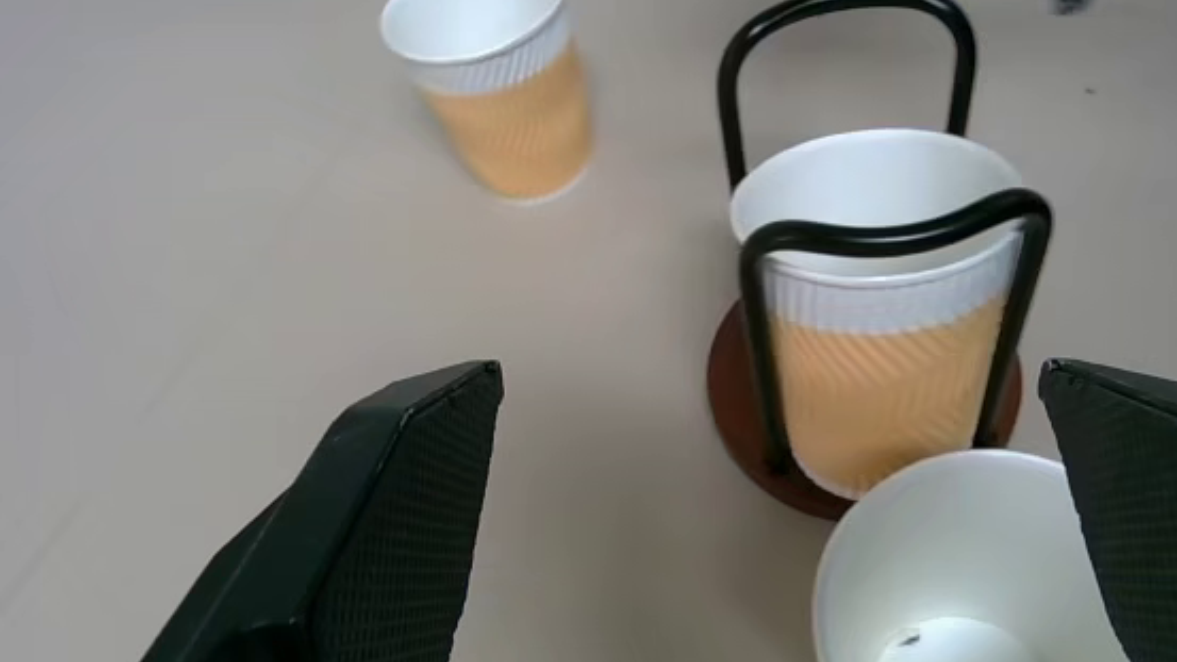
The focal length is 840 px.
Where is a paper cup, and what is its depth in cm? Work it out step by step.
Pixel: (479, 32)
Opposite edges: (437, 117), (569, 31)
Apparent span = √((569 − 437)² + (117 − 31)²) = 158 px
True span ≈ 6.1 cm
Depth = focal length × true span ÷ apparent span = 840 × 6.1 ÷ 158 = 32.4 cm
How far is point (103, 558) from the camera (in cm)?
29.4
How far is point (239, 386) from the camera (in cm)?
33.1
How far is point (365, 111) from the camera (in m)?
0.419
